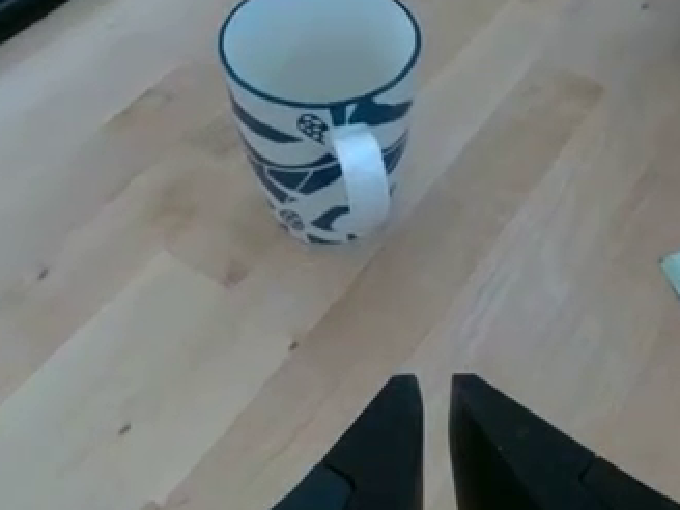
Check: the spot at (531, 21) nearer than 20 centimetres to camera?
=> no
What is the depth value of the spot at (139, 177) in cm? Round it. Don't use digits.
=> thirty-nine centimetres
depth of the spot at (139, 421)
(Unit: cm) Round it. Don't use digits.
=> thirty-one centimetres
